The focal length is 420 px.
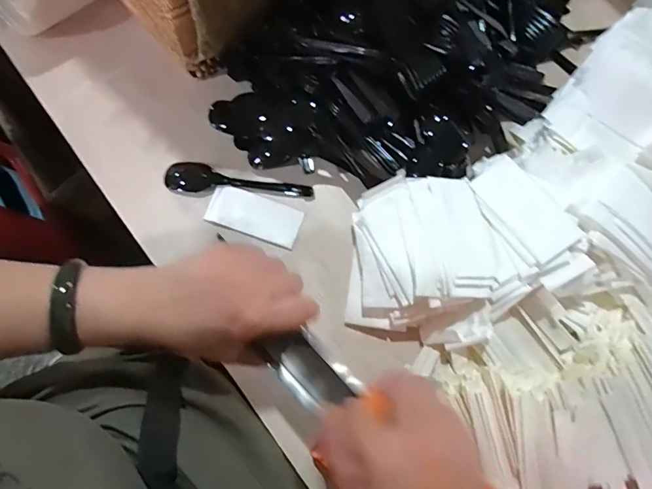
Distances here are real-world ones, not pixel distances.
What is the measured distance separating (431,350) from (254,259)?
20.4 centimetres

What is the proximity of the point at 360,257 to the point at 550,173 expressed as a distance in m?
0.191

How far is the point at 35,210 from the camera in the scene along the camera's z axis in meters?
0.993

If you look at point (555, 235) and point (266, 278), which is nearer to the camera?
point (266, 278)

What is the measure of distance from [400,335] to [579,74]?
307 millimetres

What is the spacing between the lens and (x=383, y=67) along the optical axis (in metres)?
0.403

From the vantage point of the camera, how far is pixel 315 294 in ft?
1.462

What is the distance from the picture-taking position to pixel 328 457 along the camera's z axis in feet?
0.877

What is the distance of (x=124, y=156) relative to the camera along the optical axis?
1.472 feet

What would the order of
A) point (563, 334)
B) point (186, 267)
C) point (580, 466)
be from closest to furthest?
point (186, 267)
point (580, 466)
point (563, 334)

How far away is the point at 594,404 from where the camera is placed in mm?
357

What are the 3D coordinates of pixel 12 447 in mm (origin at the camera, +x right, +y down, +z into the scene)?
(-151, 98, 204)

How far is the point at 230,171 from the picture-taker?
451 millimetres

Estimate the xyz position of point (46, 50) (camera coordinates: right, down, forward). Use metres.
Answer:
(-0.309, -0.215, 0.469)

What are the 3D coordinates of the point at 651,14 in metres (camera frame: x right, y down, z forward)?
(0.313, -0.221, 0.407)

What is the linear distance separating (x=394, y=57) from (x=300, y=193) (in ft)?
0.522

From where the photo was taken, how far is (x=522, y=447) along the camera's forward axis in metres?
0.367

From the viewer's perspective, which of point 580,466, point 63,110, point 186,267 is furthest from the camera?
point 63,110

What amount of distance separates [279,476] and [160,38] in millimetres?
423

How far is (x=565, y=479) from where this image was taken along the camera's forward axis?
1.196ft

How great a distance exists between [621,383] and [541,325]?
0.074m

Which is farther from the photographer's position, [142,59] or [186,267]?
[142,59]
